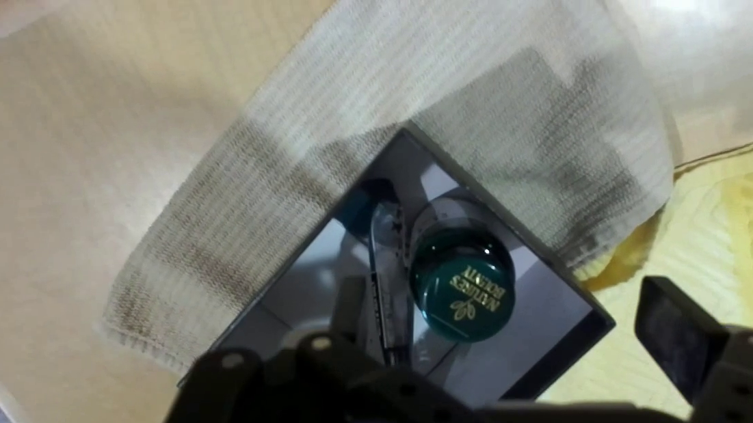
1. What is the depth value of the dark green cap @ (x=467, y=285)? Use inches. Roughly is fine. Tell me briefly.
The camera is separated from the dark green cap @ (x=467, y=285) by 8 in.
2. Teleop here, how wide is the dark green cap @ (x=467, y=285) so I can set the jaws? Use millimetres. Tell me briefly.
The breadth of the dark green cap @ (x=467, y=285) is about 39 mm.
